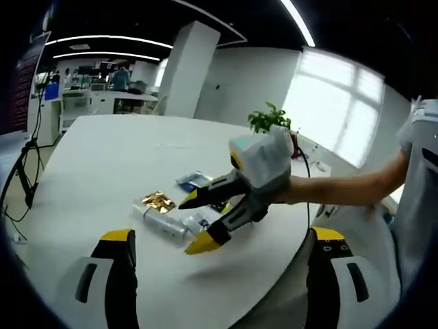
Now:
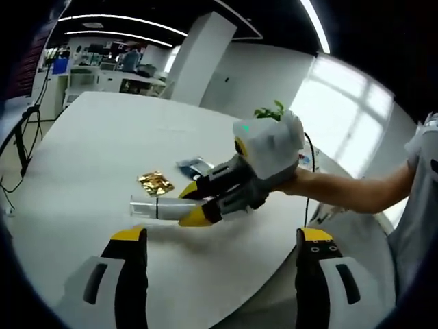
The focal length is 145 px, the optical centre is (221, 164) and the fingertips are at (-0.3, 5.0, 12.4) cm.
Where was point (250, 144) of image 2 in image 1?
[244, 157]
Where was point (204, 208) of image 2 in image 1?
[211, 231]
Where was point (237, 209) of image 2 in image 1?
[243, 223]
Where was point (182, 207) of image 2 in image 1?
[186, 226]
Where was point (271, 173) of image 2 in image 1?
[266, 181]
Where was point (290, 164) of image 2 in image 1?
[283, 171]
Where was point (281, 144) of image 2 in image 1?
[271, 153]
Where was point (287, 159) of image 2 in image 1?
[279, 167]
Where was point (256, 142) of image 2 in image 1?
[249, 155]
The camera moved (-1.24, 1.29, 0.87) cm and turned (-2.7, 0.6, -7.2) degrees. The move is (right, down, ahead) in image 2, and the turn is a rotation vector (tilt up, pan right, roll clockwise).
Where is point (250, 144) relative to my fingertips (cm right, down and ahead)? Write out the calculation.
In image 1: (244, 157)
Lens distortion: small
Without the rotation = (244, 157) rotated by (2.7, -0.6, 7.2) degrees = (244, 153)
Parallax in y = 153 - 144 = 9 px, too small to triangulate
Estimated depth ≈ 14.4 cm
Right of the camera = (x - centre x) × depth / focal length = (250 - 221) × 14.4 / 145 = 2.9 cm
Down from the camera = (y - centre y) × depth / focal length = (144 - 164) × 14.4 / 145 = -2.0 cm
From the fingertips = (right, down, depth) - fingertips = (2.9, -2.0, 14.4) - (-0.3, 5.0, 12.4) = (3.2, -7.0, 2.0) cm
Between the fingers? no
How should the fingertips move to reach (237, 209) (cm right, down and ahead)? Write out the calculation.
In image 1: (243, 223)
Lens distortion: small
Without the rotation = (243, 223) rotated by (2.7, -0.6, 7.2) degrees = (234, 217)
Parallax in y = 217 - 209 = 8 px, too small to triangulate
Estimated depth ≈ 17.1 cm
Right of the camera ≈ 1.9 cm
Down from the camera ≈ 5.5 cm
From the fingertips = (right, down, depth) - fingertips = (1.9, 5.5, 17.1) - (-0.3, 5.0, 12.4) = (2.2, 0.5, 4.7) cm
Between the fingers? no
